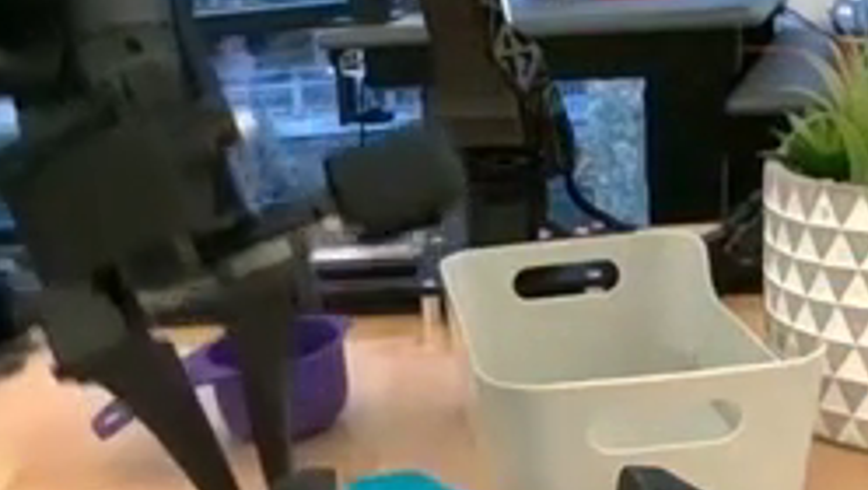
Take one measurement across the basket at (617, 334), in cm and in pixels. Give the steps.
True span ≈ 13.1 cm
Edge pixels: (479, 413), (821, 361)
Apparent span = √((821 - 479)² + (413 - 361)²) = 346 px
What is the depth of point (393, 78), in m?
1.214
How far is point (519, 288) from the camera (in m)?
0.635
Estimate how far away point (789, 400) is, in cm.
43.3
